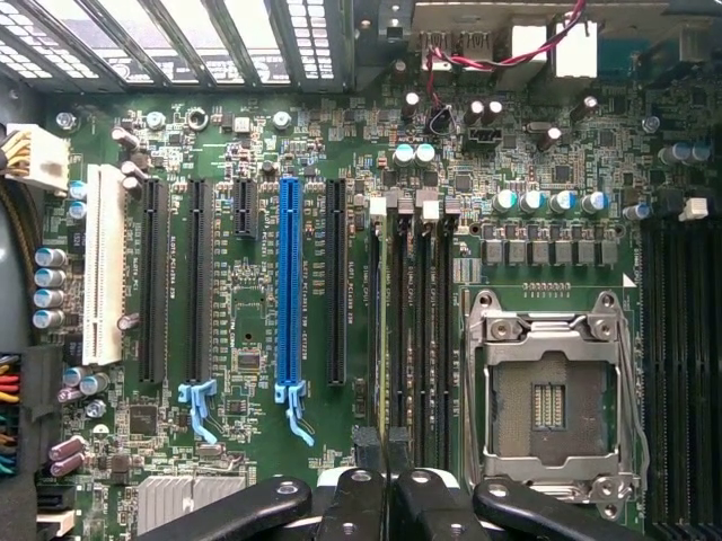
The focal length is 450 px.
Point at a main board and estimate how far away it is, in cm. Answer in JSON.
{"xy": [307, 267], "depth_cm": 20.3}
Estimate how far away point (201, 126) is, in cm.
20.5
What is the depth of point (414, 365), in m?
0.20
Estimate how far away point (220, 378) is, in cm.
20.1
